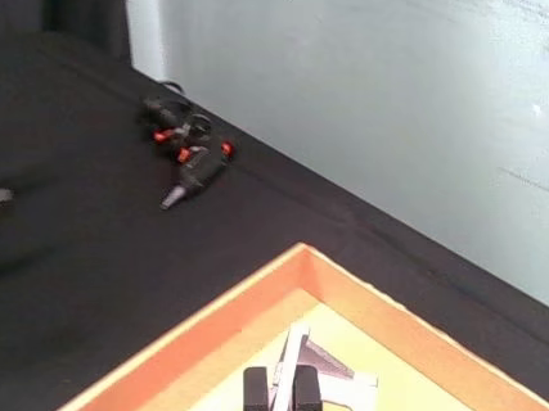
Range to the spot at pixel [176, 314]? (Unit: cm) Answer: 35.5
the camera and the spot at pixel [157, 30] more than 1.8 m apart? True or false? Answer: false
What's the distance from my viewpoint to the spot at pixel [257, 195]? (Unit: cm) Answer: 47.6
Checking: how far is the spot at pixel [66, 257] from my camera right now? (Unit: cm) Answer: 38.2
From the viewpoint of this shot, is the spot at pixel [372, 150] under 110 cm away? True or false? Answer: true
